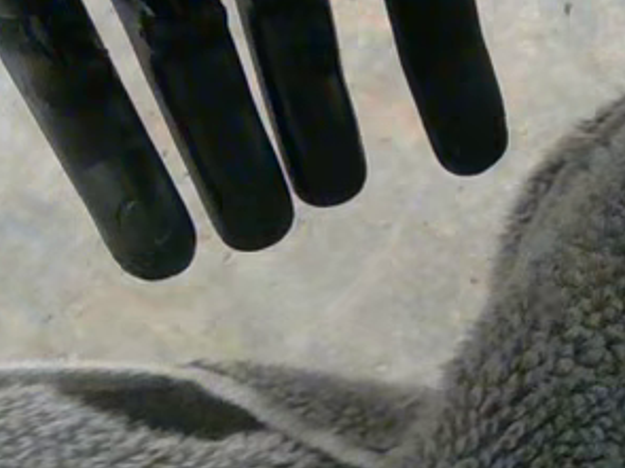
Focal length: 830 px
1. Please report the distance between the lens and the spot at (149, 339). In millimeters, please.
437
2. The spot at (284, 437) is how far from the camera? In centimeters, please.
14.4
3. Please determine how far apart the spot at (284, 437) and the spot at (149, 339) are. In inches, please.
12.0
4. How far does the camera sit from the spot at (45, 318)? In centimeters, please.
43.7
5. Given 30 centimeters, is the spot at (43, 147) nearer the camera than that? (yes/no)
no
